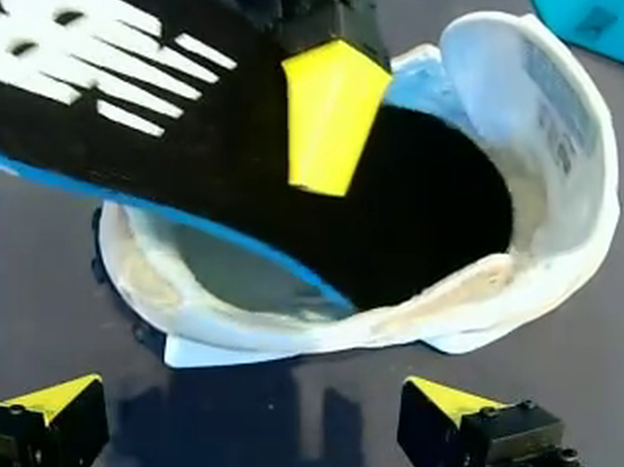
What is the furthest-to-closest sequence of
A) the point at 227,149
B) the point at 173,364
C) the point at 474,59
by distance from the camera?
the point at 173,364 > the point at 474,59 > the point at 227,149

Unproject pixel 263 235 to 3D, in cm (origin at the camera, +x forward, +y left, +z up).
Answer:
(9.9, 1.2, 0.0)

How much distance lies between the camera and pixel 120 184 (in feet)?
0.231

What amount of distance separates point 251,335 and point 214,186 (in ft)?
0.182

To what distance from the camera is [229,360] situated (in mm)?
194

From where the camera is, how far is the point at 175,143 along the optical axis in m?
0.079

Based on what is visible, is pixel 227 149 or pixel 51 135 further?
pixel 227 149

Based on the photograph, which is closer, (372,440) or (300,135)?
(300,135)

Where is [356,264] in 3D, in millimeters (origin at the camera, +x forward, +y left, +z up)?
(128, -14, -10)

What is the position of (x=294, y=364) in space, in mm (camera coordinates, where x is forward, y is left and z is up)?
(207, 8, -68)

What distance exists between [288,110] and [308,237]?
3.4 cm

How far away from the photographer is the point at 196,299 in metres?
0.115

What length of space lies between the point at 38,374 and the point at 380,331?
18.4cm

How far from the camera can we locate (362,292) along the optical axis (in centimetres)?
13.2

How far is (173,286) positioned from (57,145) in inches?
2.36

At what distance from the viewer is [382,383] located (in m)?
0.212

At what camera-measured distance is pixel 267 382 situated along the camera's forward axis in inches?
7.96

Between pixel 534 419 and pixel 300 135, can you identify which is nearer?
pixel 534 419

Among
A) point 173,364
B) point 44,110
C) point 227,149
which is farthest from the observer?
point 173,364

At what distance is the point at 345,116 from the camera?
0.104m

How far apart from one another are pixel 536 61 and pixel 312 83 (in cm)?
6.2

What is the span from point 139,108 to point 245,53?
33mm

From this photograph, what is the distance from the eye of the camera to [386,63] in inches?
4.20
